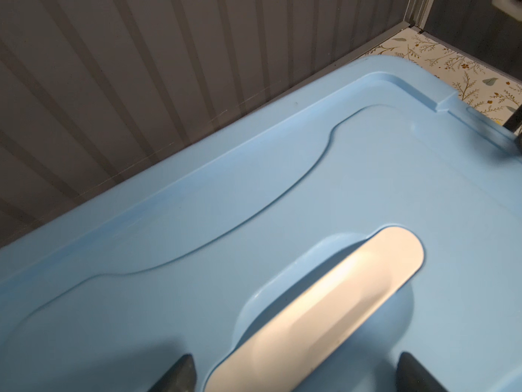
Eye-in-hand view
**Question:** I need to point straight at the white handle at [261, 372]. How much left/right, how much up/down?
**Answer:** Left 1.2 centimetres / down 0.4 centimetres

